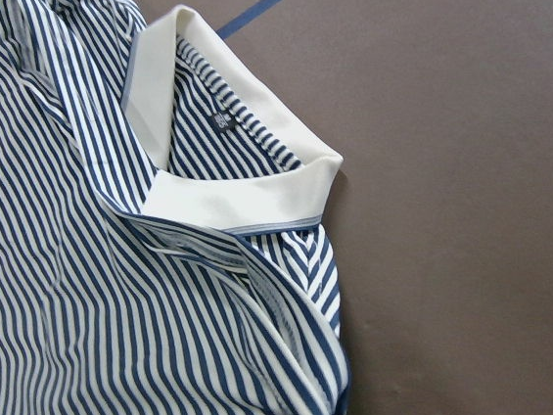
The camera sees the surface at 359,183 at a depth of 27 cm.
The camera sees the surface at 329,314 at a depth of 25 cm.
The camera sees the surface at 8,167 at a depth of 32 cm.
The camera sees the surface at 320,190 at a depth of 26 cm.
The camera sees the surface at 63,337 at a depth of 27 cm.
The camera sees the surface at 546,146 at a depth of 26 cm.
